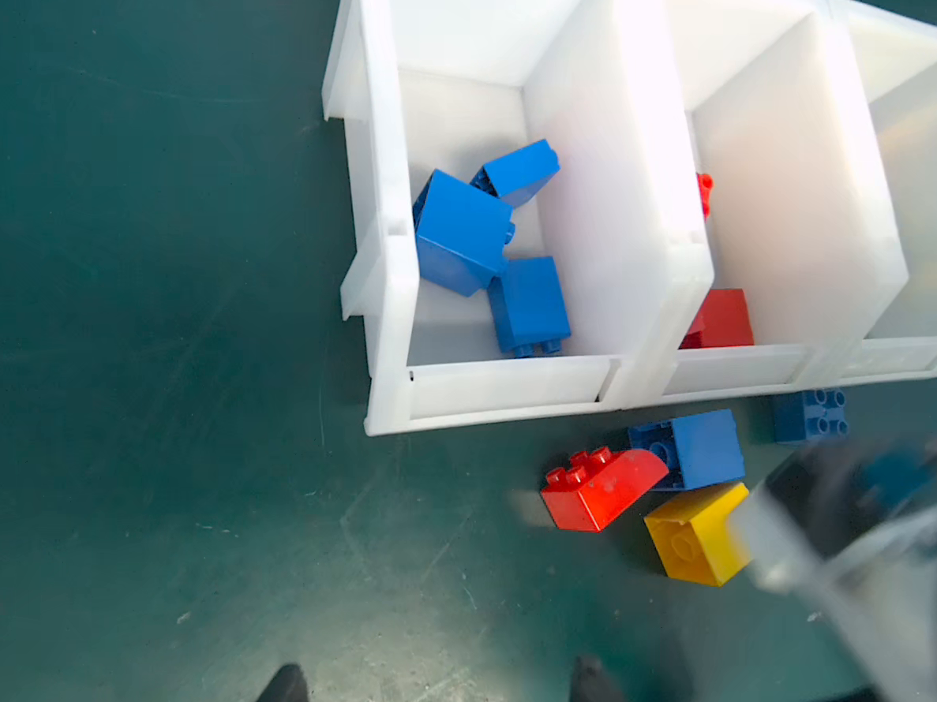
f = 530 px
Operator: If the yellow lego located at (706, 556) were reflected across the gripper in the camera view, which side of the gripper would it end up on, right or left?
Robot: Left
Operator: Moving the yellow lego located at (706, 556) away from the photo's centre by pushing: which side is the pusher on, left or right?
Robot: Left
